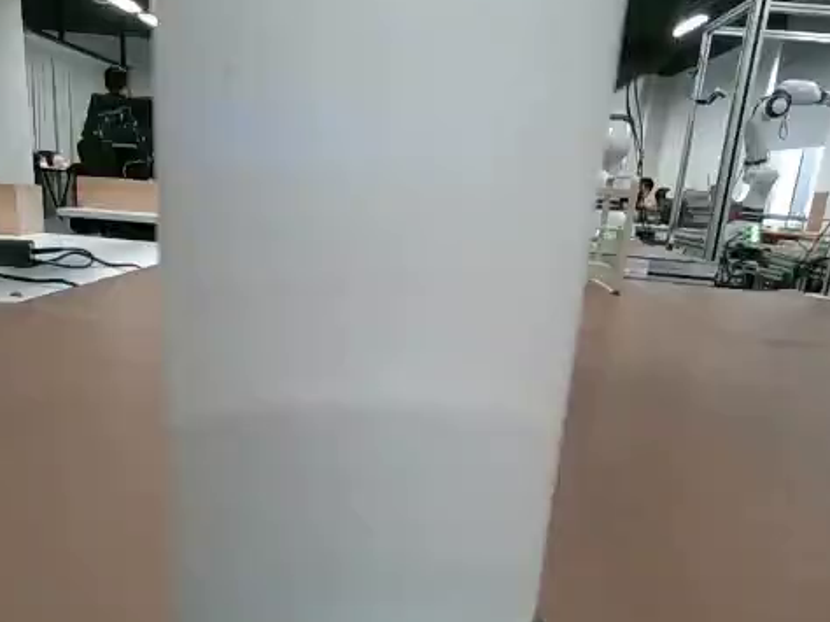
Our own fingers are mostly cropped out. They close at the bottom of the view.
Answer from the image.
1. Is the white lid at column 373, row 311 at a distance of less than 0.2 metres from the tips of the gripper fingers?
Yes.
